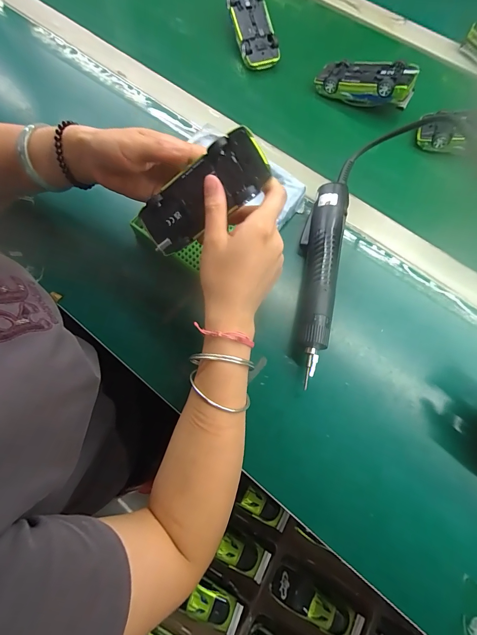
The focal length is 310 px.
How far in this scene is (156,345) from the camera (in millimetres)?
357

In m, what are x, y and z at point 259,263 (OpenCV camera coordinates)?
(0.017, -0.045, 0.261)

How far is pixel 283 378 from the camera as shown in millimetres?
336

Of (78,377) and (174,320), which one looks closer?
(78,377)

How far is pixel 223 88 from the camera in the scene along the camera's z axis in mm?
635

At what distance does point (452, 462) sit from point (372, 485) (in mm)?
85

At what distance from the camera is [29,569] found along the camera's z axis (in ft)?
0.515

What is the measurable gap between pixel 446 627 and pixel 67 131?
553 mm

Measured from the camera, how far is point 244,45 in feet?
1.536

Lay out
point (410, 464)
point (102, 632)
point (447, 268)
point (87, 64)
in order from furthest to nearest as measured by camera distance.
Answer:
point (87, 64) > point (447, 268) > point (410, 464) > point (102, 632)

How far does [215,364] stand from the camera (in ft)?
0.863

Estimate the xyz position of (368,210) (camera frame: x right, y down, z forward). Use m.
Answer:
(0.166, -0.137, 0.400)

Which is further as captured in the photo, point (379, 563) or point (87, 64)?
point (87, 64)

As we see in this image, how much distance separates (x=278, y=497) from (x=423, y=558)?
0.452 feet

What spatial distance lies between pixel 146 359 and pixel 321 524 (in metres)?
0.241

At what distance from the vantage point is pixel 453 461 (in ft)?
1.019

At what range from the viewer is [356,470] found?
306 mm

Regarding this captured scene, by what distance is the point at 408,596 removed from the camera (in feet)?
0.903

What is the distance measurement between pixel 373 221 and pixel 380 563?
36.4 centimetres

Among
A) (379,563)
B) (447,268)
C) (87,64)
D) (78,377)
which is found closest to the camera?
(78,377)

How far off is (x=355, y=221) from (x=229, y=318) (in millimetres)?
245

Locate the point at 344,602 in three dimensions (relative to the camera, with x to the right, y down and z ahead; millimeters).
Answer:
(151, 408, 448)

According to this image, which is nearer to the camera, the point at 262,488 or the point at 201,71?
the point at 262,488
